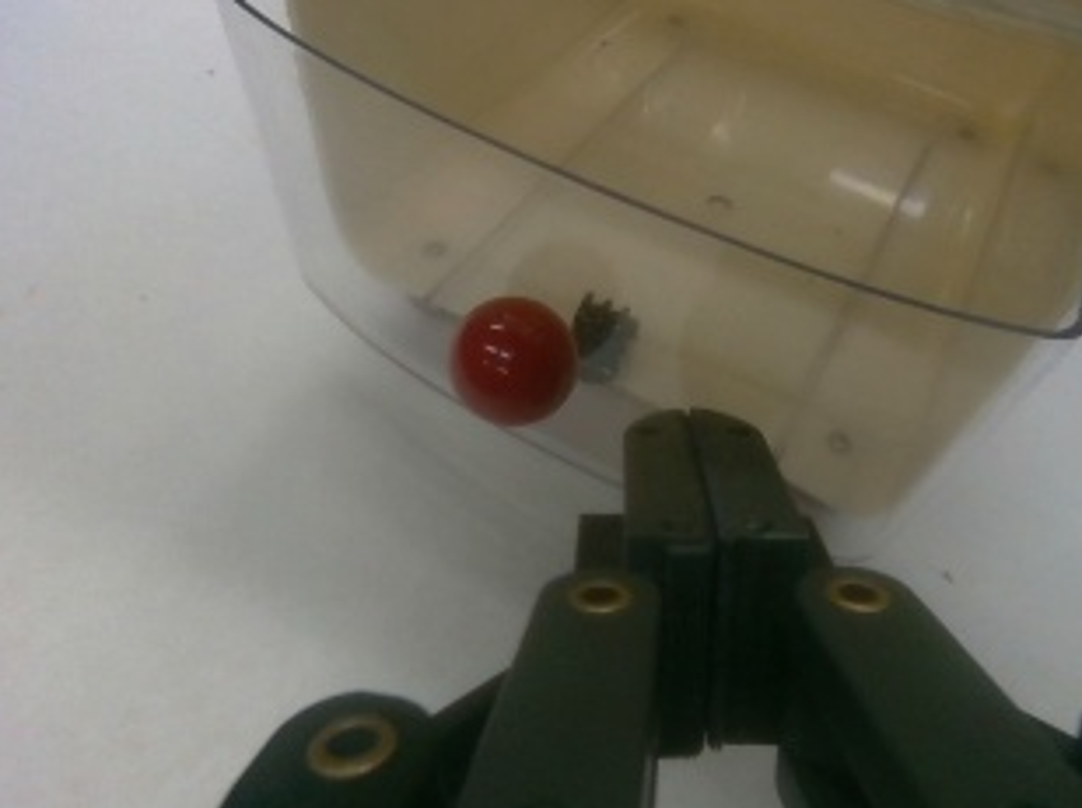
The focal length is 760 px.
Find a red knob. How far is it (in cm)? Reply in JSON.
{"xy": [512, 355], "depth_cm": 8.3}
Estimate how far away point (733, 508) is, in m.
0.080
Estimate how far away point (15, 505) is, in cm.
14.0
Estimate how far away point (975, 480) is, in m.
0.169
